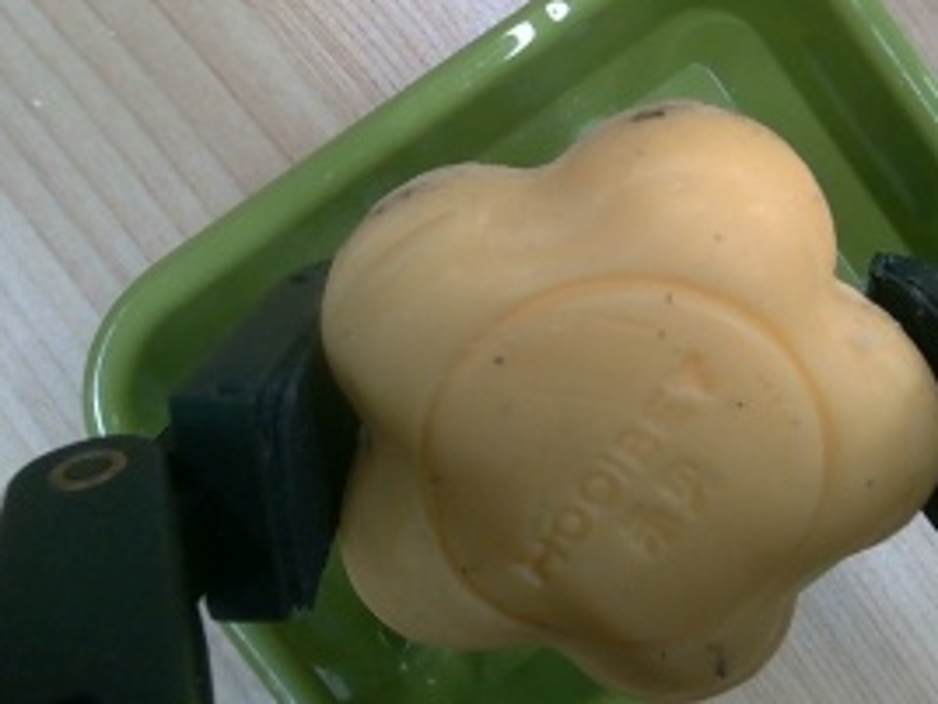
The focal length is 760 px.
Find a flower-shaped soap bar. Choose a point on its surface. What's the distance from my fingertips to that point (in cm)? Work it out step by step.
Where the fingertips would meet: at (635, 341), depth ≈ 11.2 cm
Flower-shaped soap bar: at (652, 408), depth ≈ 6.1 cm
Ahead = object depth − fingertip depth = 6.1 − 11.2 = -5.1 cm
Right of the fingertips ≈ -0.3 cm
Down from the fingertips ≈ 0.2 cm
Straight-line distance = √(ahead² + right² + down²) = √((-5.1)² + (-0.3)² + 0.2²) = 5.1 cm
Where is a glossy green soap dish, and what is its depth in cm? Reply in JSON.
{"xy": [722, 12], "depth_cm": 12.6}
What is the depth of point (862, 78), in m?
0.112
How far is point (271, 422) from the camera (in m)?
0.065
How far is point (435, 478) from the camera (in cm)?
6.6
